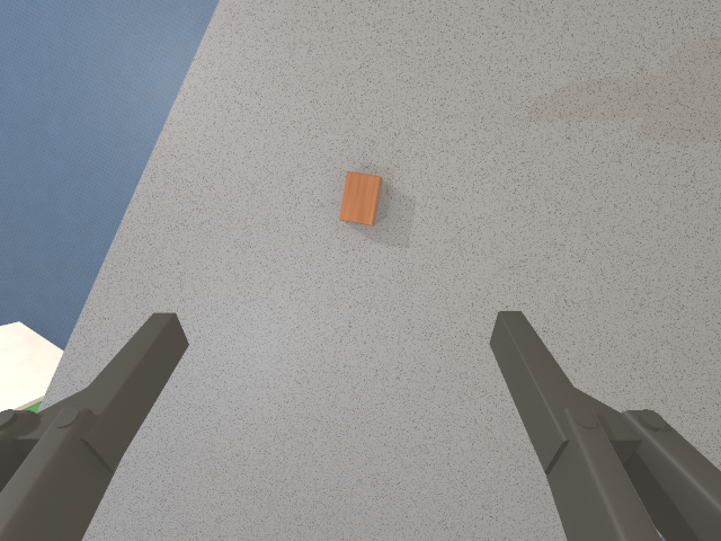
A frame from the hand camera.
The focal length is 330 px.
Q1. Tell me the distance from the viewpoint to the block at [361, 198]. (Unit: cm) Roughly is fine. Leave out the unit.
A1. 35

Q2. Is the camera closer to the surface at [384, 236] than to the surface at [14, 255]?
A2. yes

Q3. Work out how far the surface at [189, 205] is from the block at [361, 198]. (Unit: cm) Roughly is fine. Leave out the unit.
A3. 22

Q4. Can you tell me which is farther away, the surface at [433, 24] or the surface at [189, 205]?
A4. surface at [189, 205]

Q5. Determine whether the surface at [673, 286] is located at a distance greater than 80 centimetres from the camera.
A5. no

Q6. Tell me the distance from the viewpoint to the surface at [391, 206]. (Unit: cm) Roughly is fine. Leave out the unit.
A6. 38

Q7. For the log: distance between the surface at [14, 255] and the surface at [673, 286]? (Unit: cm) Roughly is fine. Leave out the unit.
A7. 230

